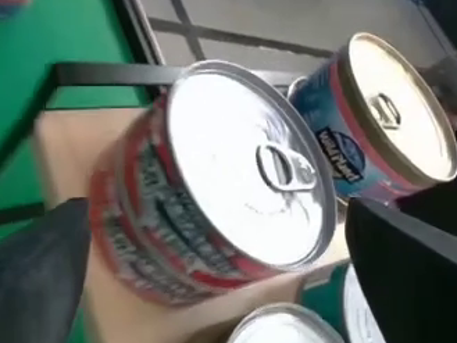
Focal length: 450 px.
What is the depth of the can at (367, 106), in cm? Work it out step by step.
Real span: about 7.6 cm
Edge pixels: (339, 50), (410, 192)
Span in pixels = sqrt((410 - 339)^2 + (192 - 50)^2) = 159 px
Depth = focal length * real span / span in pixels = 450 * 7.6 / 159 = 21.5 cm
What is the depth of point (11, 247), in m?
0.077
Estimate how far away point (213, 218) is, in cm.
14.0
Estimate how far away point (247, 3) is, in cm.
247.7
